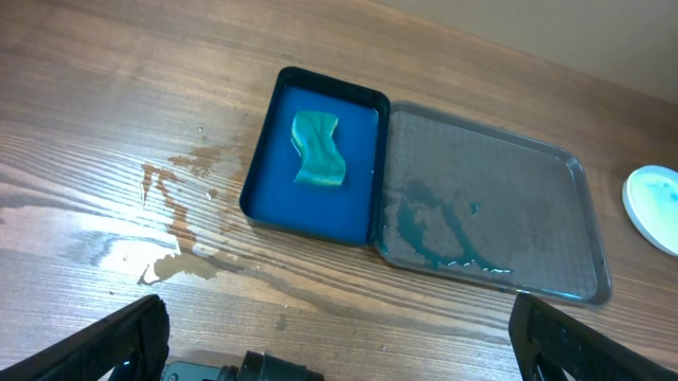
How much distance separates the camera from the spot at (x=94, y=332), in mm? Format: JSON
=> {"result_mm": 70}
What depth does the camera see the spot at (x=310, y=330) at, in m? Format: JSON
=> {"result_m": 0.421}
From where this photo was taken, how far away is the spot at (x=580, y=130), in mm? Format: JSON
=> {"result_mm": 719}
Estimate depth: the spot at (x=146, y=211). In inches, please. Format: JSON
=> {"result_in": 17.0}
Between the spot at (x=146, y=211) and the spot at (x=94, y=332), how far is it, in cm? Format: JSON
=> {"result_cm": 41.1}
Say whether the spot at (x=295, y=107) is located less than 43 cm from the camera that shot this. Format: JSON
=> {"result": false}
